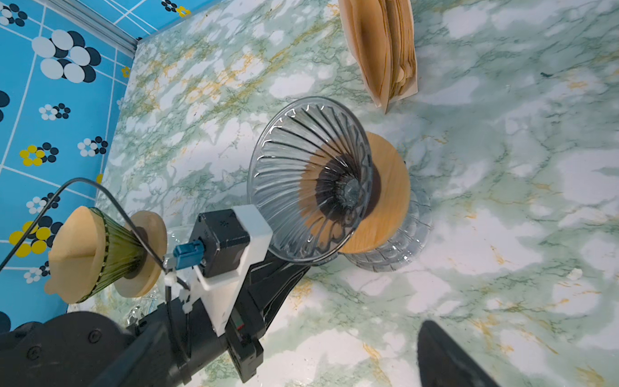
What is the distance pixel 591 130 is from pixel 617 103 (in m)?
0.029

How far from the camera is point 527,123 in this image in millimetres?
300

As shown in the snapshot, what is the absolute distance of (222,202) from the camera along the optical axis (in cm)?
49.0

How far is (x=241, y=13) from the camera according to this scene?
0.576 meters

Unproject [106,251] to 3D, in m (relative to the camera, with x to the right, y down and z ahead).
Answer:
(-0.209, 0.055, 0.307)

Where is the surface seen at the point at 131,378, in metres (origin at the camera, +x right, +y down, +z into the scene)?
(-0.042, 0.040, 0.072)

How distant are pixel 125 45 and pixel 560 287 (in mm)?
1045

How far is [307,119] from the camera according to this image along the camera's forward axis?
23.9 centimetres

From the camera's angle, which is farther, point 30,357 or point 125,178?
point 125,178

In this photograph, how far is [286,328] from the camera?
388mm

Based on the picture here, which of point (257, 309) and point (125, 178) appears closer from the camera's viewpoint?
point (257, 309)

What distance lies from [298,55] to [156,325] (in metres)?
0.457

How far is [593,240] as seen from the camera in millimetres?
263

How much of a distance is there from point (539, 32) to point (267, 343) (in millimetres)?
445

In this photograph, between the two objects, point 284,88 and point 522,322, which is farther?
point 284,88

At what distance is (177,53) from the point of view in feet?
2.211

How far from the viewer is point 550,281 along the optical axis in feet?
0.894

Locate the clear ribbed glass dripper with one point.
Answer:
[307, 177]
